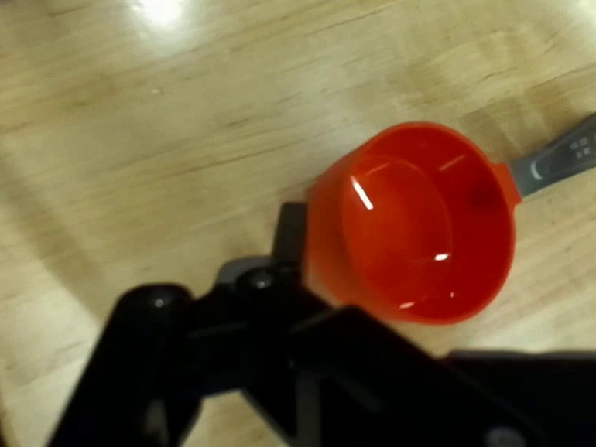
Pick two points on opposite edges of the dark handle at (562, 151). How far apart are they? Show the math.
Physical size ~ 1.6 cm
Edges: (556, 139), (574, 174)
Size in pixels = sqrt((574 - 556)**2 + (174 - 139)**2) = 39 px
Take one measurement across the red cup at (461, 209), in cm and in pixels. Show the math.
Physical size ~ 5.8 cm
Edges: (458, 133), (467, 317)
Size in pixels = sqrt((467 - 458)**2 + (317 - 133)**2) = 184 px
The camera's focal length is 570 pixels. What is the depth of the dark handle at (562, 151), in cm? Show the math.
Depth = focal length * physical size / size in pixels = 570 * 1.6 / 39 = 23.4 cm
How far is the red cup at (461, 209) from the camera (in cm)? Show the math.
Depth = focal length * physical size / size in pixels = 570 * 5.8 / 184 = 18.0 cm
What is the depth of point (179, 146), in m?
0.20
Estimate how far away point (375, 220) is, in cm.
19.3
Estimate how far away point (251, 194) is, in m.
0.20
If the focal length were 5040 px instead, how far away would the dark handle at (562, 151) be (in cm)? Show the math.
Depth = focal length * physical size / size in pixels = 5040 * 1.6 / 39 = 206.8 cm
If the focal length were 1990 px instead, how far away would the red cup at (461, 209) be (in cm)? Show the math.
Depth = focal length * physical size / size in pixels = 1990 * 5.8 / 184 = 62.7 cm
